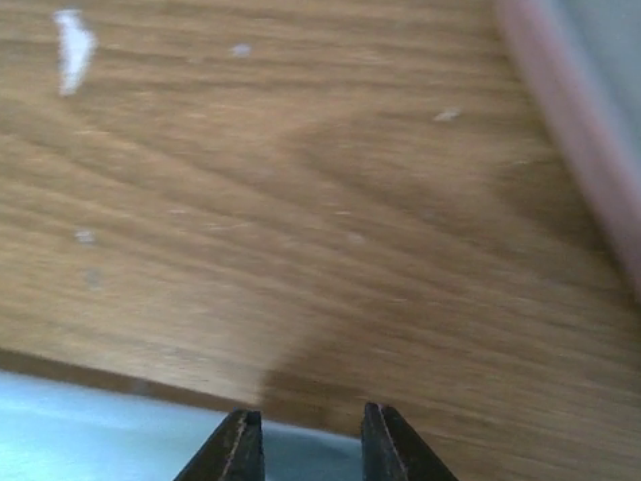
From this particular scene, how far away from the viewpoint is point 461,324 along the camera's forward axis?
9.4 cm

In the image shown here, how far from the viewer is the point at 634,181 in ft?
0.26

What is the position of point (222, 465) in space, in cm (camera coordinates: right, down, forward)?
(-1.3, 3.1, 7.0)

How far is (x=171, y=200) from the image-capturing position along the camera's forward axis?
9.9cm

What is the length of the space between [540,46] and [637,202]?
0.098 ft

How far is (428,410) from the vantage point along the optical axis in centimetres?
9.5

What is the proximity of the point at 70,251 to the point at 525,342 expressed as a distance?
0.09 m

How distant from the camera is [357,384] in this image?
0.10 meters

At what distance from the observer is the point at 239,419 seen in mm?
87

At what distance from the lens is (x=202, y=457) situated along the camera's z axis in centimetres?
7.3

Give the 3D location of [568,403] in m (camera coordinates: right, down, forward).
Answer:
(0.044, 0.029, 0.092)

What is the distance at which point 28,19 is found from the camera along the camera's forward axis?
102 mm

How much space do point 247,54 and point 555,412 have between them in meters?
0.09

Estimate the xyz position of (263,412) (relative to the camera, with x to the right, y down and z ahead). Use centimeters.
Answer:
(-1.1, 3.3, 9.9)

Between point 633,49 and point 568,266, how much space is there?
0.04m

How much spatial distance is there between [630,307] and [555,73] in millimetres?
42

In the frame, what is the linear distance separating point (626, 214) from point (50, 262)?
0.339 feet

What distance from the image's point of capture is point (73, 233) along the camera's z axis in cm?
10.2
